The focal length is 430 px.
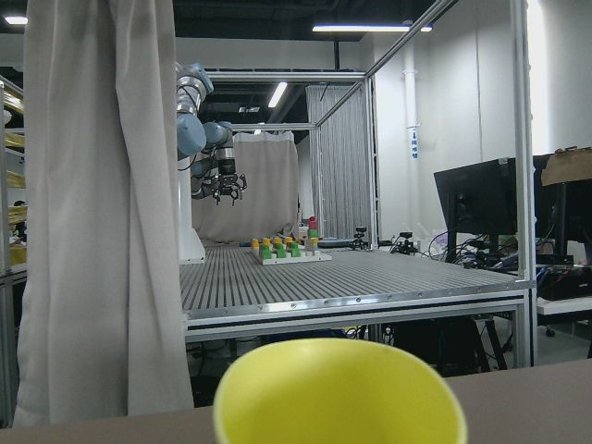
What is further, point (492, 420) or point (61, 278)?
point (61, 278)

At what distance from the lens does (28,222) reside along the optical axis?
899 millimetres

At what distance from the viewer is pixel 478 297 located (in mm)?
1107

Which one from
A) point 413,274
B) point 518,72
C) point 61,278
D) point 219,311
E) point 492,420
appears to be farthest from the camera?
point 413,274

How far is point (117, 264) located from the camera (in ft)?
3.028

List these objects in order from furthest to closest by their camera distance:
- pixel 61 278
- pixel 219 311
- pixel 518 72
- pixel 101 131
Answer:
pixel 518 72, pixel 219 311, pixel 101 131, pixel 61 278

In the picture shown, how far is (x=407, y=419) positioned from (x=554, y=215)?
1591 millimetres

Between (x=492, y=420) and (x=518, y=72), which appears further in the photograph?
(x=518, y=72)

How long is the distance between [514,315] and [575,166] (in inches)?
25.63

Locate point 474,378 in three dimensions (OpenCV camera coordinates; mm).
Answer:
(180, 157, 436)

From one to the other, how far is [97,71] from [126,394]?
0.694 meters

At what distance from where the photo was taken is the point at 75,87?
2.951 ft

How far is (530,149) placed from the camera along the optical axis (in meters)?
1.123

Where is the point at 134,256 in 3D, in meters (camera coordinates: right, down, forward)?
(-0.340, 0.067, 0.903)

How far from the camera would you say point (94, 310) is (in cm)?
88.6

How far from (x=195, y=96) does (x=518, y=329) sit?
4.127ft

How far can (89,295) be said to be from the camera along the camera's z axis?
881 millimetres

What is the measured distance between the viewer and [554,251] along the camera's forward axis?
4.921 ft

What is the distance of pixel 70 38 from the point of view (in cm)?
89.8

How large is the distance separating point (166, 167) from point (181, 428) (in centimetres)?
65.7

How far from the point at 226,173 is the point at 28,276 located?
3.241 ft

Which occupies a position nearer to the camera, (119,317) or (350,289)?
(119,317)

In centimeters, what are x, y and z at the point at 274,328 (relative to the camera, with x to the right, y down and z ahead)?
(-5.2, 24.4, 100.8)
